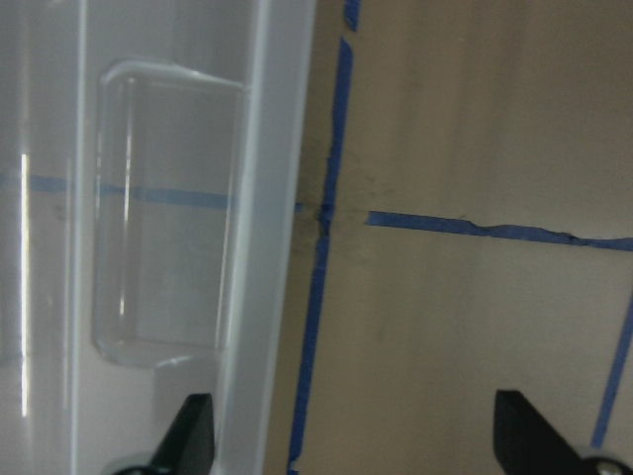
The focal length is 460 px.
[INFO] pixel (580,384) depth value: 0.355 metres
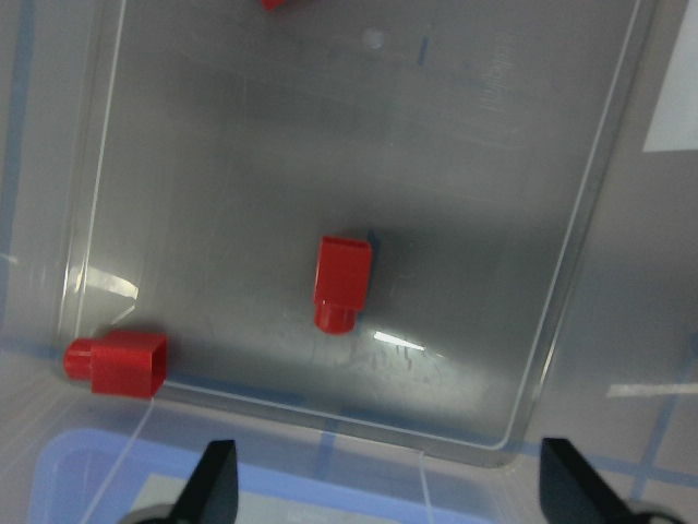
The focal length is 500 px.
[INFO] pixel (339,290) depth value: 0.292 metres
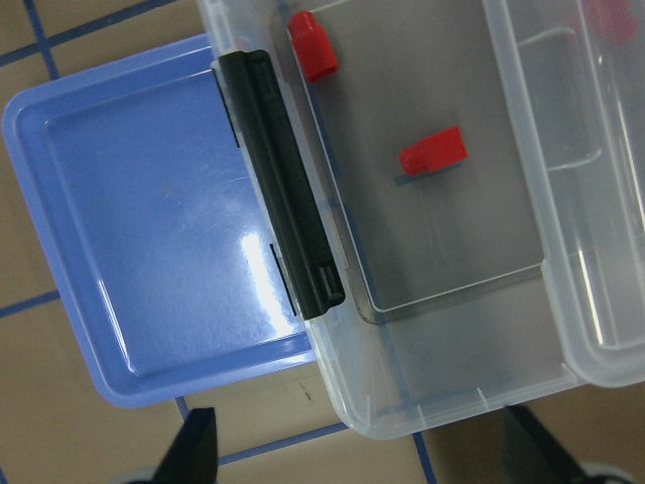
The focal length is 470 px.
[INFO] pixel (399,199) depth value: 0.471 metres
